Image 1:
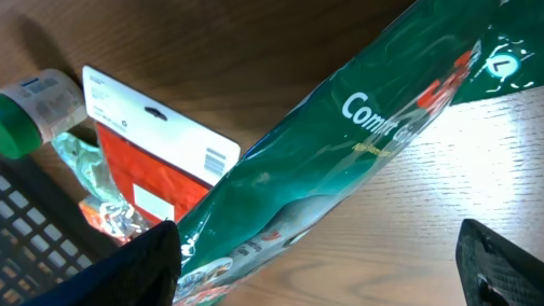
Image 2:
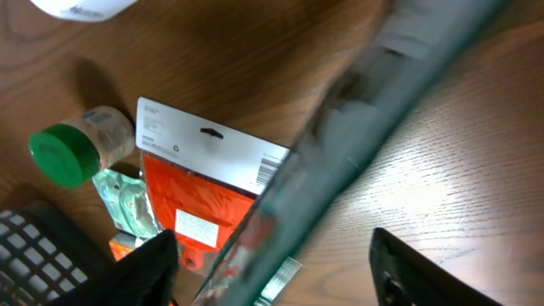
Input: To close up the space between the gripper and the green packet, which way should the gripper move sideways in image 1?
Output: right
